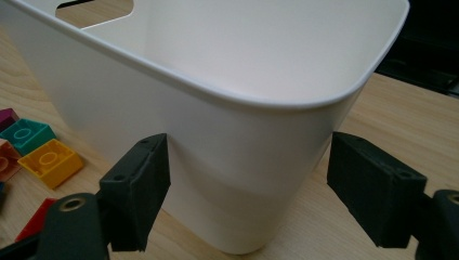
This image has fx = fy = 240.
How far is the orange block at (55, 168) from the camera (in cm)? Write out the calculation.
Actual size ≈ 3.7 cm
Opposite edges: (39, 147), (64, 180)
Apparent size = √((64 - 39)² + (180 - 147)²) = 41 px
Depth = focal length · actual size / apparent size = 240 · 3.7 / 41 = 21.7 cm
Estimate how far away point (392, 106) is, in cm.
31.9
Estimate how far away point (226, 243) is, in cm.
15.1
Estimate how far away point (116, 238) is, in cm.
6.8
